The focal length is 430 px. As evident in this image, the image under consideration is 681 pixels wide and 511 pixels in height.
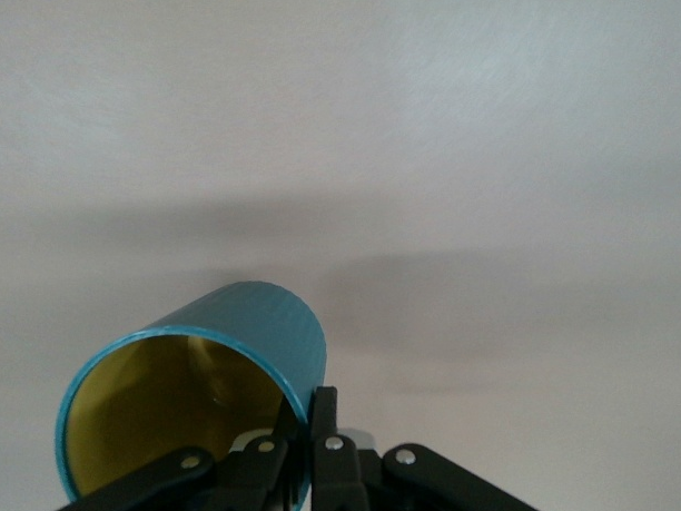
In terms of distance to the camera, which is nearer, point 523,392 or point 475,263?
point 475,263

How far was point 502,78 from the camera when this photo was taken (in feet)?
0.88

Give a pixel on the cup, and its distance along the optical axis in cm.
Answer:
(214, 373), 21.1 cm

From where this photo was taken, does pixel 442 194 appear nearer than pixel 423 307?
Yes

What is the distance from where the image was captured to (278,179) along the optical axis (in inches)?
11.41

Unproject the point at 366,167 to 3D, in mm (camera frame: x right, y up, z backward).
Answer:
(17, 58, -286)

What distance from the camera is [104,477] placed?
5.50 inches

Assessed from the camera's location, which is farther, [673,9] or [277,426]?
[673,9]

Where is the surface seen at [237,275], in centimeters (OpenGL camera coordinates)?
(-7.4, -1.4, -30.8)

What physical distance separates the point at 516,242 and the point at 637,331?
0.371 ft

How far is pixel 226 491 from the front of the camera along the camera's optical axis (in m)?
0.09

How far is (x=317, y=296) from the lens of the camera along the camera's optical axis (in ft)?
1.02

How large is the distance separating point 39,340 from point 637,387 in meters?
0.45

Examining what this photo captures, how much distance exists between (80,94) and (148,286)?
137 mm

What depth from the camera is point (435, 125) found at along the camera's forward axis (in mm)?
277

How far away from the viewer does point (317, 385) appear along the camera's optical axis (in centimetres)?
16.9

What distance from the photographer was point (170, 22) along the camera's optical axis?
26.7 cm

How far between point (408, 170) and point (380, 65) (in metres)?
0.07
